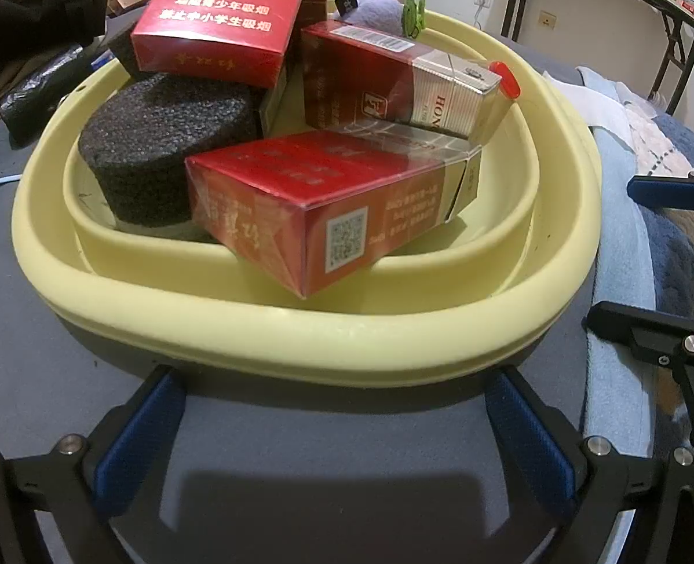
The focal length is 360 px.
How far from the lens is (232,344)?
0.071 m

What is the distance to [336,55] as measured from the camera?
12.0 cm

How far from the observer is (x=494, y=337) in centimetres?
7.8

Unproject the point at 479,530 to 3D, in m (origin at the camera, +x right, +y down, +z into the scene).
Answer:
(0.044, 0.081, 0.088)

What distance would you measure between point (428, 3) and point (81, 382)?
212.1 centimetres

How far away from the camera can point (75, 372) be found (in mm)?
106

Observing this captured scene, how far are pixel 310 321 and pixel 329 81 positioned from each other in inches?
4.19

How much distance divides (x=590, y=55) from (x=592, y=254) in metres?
2.047

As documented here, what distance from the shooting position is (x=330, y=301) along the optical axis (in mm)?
96

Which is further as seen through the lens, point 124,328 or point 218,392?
point 218,392

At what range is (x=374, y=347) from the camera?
72mm

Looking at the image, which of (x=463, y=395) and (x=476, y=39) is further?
(x=476, y=39)

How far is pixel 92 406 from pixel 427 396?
12.1 cm

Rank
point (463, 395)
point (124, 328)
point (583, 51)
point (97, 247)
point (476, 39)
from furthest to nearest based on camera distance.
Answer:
point (583, 51), point (476, 39), point (463, 395), point (97, 247), point (124, 328)

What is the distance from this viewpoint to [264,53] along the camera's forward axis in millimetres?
84

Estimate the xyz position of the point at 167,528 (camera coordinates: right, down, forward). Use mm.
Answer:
(-57, 80, 83)

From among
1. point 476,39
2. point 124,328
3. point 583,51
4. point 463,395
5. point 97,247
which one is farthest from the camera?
point 583,51

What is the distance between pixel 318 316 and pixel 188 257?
0.040 metres

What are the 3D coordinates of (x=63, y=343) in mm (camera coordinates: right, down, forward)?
(-117, 27, 111)

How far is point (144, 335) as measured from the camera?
7.2 centimetres

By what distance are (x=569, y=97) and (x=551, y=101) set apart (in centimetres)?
11.5

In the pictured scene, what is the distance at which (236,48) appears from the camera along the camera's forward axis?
0.082 m
